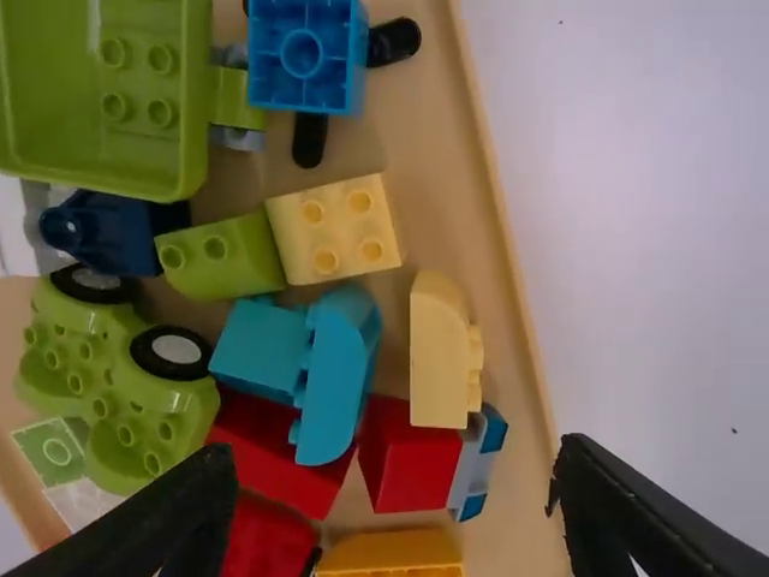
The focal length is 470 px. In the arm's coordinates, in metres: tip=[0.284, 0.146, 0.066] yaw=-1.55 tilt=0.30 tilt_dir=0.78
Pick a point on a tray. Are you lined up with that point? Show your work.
Tray: at (437, 155)
Where the gripper would land: (436, 353)
Gap right in the image ≈ -0.004 m
Gap up in the image ≈ 0.063 m
Image right, in the arm's axes = (cos(yaw), sin(yaw)) = (cos(-1.55), sin(-1.55)) = (0.021, -1.000)
Image up, in the arm's axes = (-sin(yaw), cos(yaw)) = (1.000, 0.021)
Move = gap right * image right + gap up * image up = -0.004 * (0.021, -1.000) + 0.063 * (1.000, 0.021) = (0.063, 0.005) m
Goal = tip + move = (0.284, 0.146) + (0.063, 0.005) = (0.347, 0.151) m
Distance to move = sqrt(0.063^2 + 0.005^2) = 0.063 m
Lined up (within 0.02 m)? 0.063 >= 0.02, so no
